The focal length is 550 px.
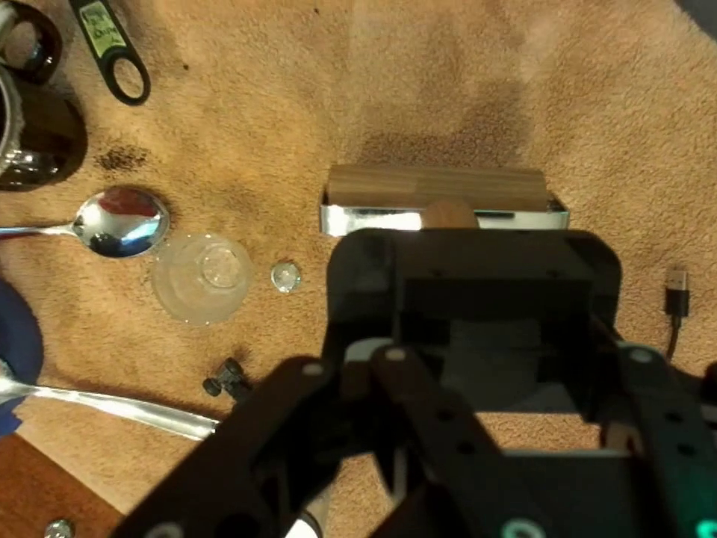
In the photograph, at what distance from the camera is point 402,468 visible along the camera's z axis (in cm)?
10.3

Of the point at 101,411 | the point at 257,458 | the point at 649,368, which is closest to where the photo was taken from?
the point at 257,458

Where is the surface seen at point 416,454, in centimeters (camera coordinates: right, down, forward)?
(1.0, 3.1, 9.2)

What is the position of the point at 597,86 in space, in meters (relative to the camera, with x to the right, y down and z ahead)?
(0.153, -0.117, 0.345)

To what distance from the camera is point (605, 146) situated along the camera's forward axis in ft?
1.14

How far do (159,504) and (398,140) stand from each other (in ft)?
0.97

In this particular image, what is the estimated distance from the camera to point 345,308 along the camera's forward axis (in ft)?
0.54

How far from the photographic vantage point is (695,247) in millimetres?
355

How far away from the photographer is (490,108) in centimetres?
34.7

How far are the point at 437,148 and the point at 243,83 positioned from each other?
12.9 centimetres

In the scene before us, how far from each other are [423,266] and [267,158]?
8.90 inches

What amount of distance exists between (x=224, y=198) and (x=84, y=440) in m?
0.19

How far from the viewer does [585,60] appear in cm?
34.3

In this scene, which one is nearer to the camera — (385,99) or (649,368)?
(649,368)

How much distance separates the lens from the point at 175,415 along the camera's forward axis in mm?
357

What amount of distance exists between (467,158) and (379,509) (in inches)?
9.60

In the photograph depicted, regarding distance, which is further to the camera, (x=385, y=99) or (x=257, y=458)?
(x=385, y=99)

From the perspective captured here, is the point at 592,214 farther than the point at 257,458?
Yes

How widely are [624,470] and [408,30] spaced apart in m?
0.31

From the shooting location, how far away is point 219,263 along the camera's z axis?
0.35 meters

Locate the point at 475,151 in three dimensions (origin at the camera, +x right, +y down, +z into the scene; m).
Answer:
(0.075, -0.076, 0.349)

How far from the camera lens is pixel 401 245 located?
0.16 metres

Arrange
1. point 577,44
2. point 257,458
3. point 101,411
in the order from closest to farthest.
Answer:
1. point 257,458
2. point 577,44
3. point 101,411
